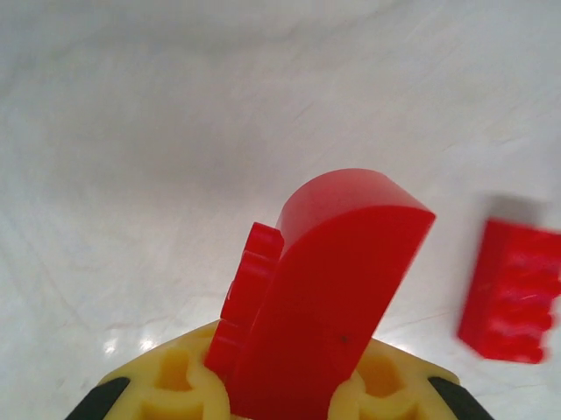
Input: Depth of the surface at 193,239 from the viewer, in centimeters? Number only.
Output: 15.0
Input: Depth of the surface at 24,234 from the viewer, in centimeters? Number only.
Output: 14.1
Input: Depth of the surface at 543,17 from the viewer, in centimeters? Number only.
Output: 15.4
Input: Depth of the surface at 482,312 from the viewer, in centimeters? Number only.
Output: 15.8
